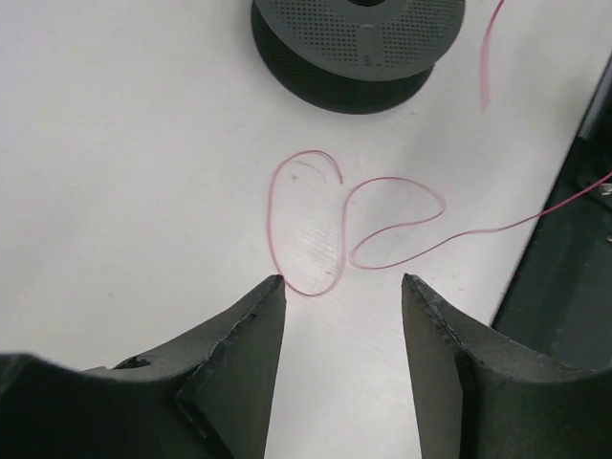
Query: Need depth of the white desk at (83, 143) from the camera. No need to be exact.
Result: 15 inches
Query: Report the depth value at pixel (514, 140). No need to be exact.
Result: 17 inches
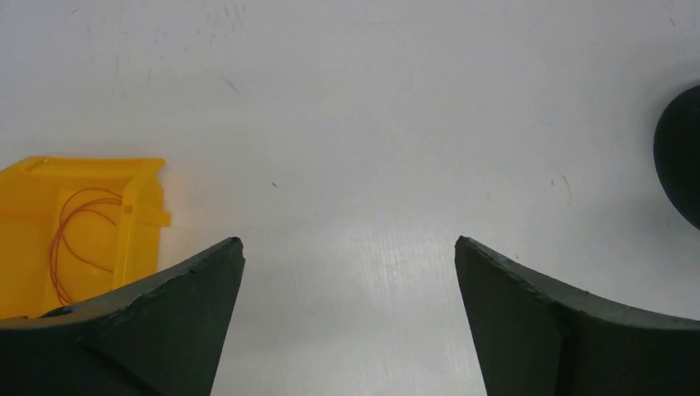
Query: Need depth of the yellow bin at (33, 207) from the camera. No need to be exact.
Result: 13 inches
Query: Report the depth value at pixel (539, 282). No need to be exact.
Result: 4 inches
